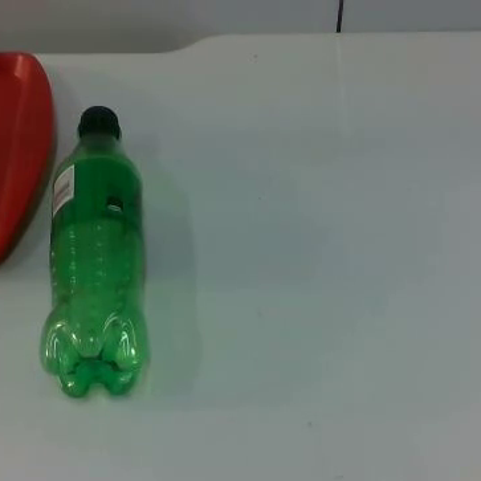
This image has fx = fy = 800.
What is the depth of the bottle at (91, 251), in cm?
49.0
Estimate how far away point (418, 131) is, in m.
0.631
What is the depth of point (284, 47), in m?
0.715
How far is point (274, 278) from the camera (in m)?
0.538
